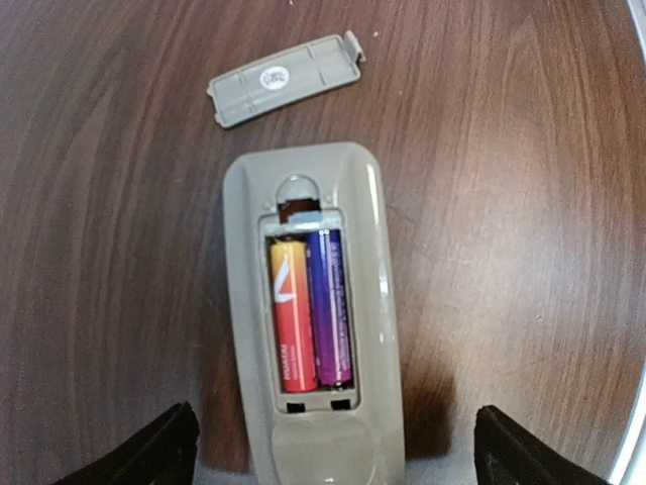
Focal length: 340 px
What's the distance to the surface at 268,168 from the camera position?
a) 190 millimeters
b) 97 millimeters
b
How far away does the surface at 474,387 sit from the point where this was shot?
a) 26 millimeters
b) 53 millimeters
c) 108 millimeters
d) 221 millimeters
c
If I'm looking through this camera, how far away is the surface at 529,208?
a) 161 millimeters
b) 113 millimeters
b
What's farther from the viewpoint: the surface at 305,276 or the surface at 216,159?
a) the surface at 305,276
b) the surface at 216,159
b
